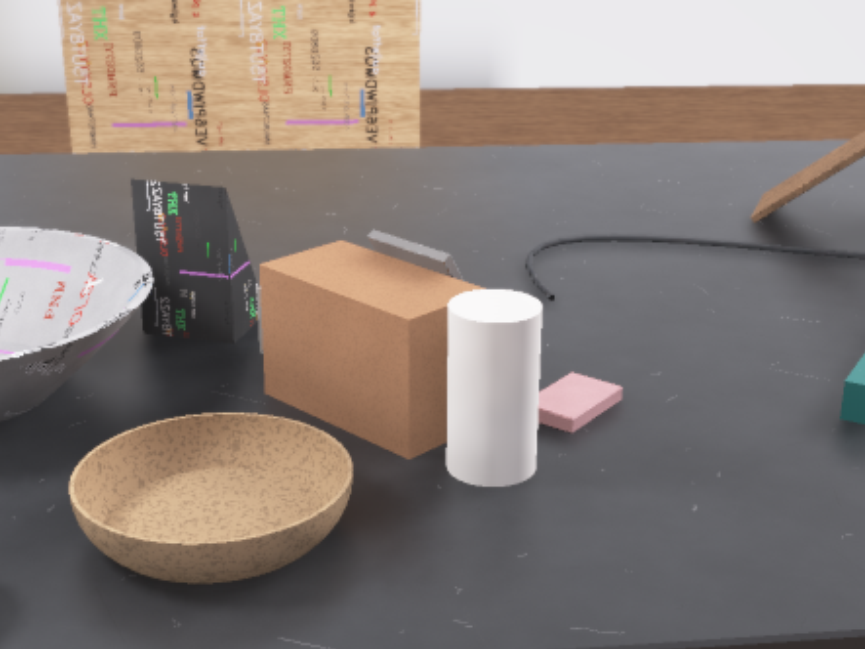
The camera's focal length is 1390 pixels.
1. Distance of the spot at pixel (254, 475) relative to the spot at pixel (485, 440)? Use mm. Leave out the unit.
109
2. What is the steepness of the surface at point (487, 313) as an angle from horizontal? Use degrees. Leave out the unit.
2
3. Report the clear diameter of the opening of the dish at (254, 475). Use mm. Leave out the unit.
117
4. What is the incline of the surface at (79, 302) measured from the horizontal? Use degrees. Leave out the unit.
45
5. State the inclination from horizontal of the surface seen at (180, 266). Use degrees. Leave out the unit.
90
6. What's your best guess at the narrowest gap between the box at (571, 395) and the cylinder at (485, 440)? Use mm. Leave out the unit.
31
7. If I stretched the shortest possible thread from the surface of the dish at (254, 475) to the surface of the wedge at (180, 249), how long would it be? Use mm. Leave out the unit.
148
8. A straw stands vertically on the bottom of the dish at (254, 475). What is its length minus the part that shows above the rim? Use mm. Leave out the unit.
23
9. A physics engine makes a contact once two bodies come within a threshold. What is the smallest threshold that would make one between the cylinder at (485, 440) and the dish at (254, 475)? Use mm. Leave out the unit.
54
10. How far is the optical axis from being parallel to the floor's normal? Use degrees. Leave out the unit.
68
